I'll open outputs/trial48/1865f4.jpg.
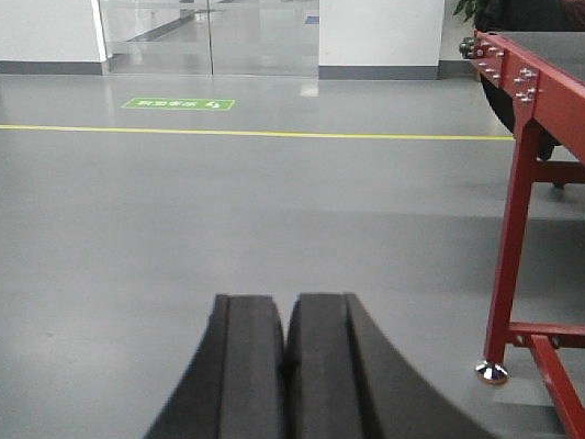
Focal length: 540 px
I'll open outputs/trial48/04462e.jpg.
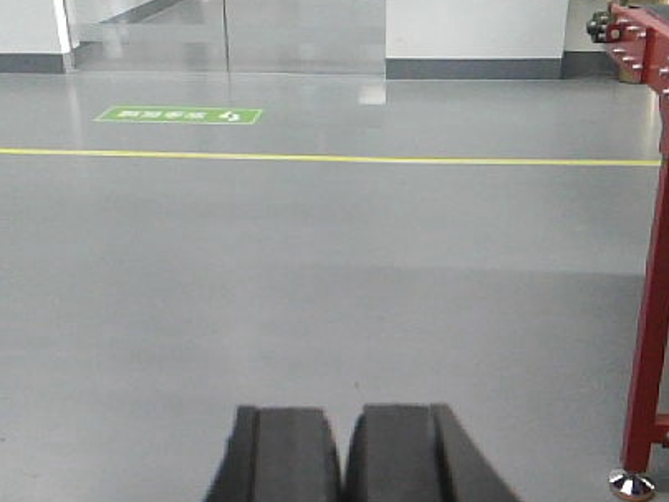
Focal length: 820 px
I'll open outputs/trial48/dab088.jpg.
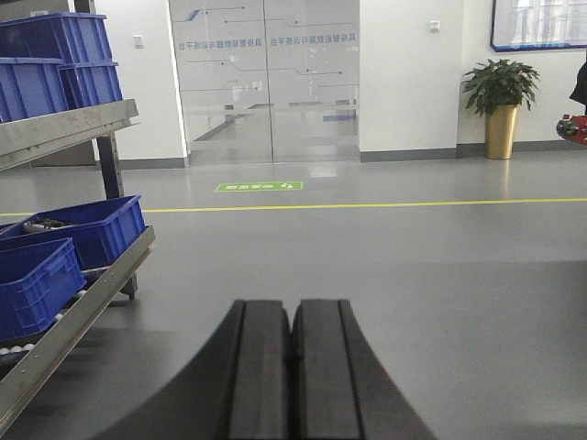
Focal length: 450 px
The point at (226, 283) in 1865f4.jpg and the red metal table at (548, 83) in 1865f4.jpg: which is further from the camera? the point at (226, 283) in 1865f4.jpg
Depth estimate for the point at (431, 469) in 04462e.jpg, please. 0.10 m
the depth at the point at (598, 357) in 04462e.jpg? 1.83 m
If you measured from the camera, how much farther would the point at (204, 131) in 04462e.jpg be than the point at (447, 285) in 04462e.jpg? 1.34 m
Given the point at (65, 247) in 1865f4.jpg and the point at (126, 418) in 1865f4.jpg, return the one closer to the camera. the point at (126, 418) in 1865f4.jpg
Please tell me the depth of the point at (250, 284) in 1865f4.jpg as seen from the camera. 1.74 m
